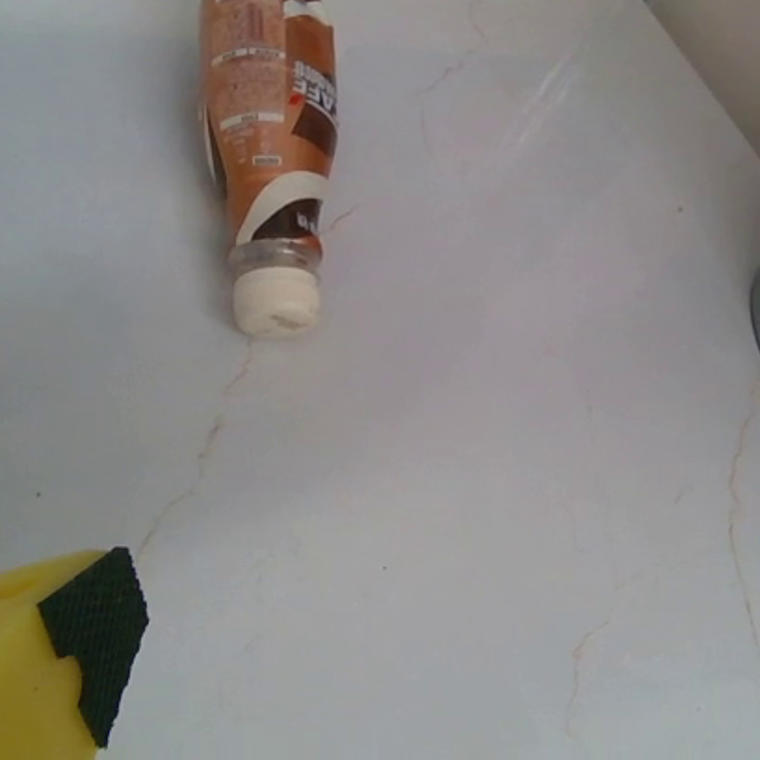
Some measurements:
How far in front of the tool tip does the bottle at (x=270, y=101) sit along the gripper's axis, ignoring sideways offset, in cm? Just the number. 23.1
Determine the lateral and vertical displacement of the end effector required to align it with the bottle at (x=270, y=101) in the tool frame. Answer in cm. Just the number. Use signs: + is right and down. (-8.9, -2.2)
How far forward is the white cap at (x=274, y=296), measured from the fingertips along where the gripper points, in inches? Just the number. 7.1
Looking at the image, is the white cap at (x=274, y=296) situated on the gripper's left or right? left
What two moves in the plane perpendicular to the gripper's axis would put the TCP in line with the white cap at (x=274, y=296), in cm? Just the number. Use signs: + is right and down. (-8.2, 4.1)
